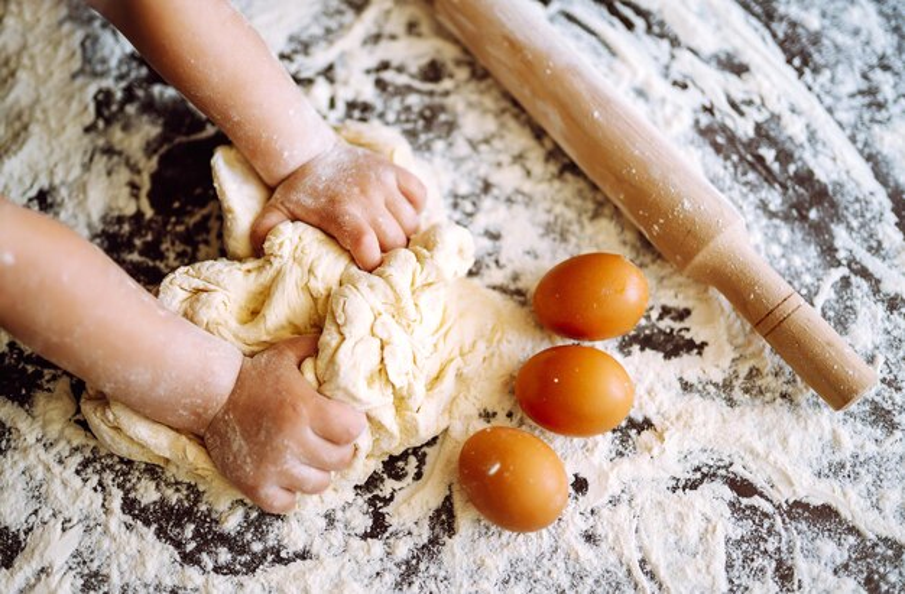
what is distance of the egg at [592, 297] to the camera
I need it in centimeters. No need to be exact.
I'd estimate 59 cm.
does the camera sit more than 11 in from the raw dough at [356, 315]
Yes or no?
yes
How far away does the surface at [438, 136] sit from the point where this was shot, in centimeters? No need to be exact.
That's 67 cm.
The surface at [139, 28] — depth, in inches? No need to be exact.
Depth: 23 in.
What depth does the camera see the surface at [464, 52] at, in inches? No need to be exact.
I'd say 27 in.
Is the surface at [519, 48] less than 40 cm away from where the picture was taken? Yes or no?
no
